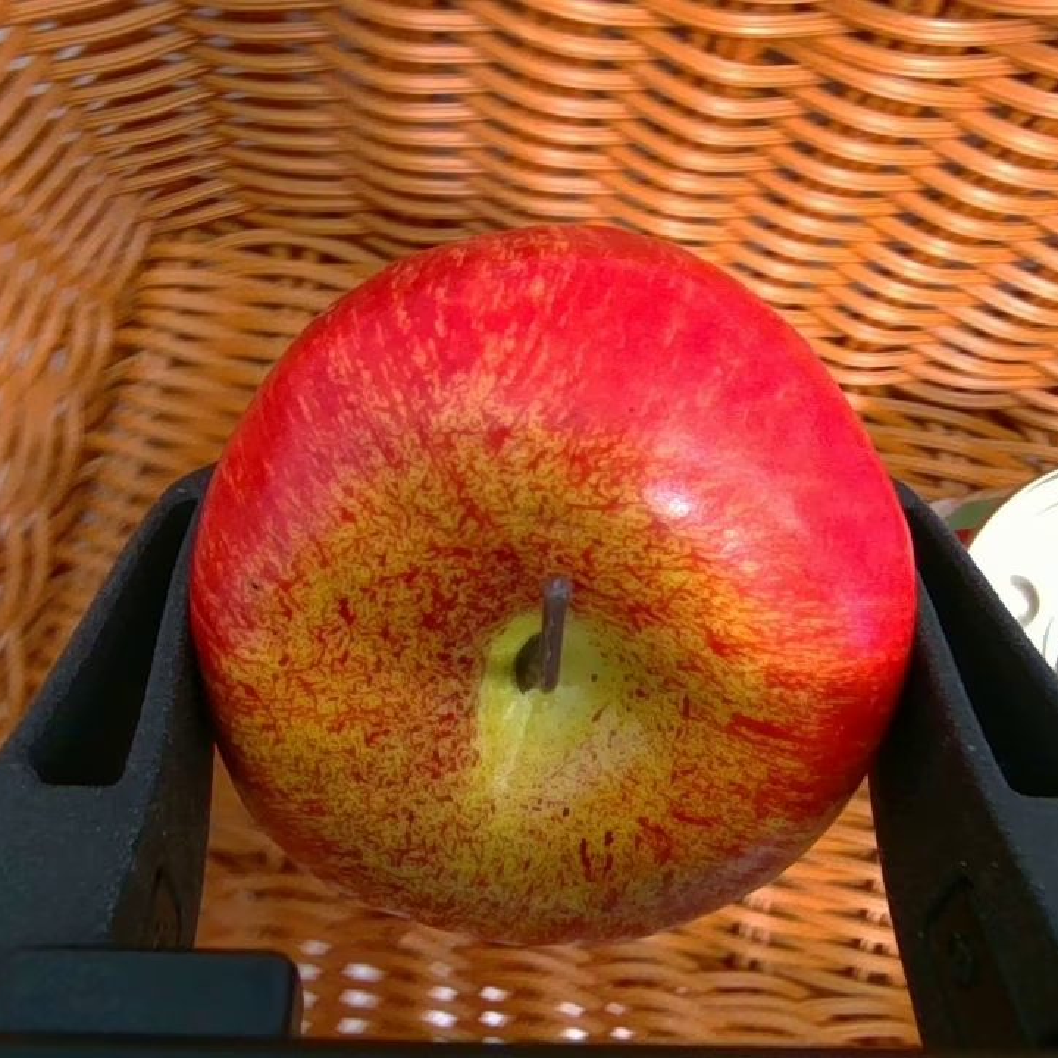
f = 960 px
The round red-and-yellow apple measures 2.6 in across.
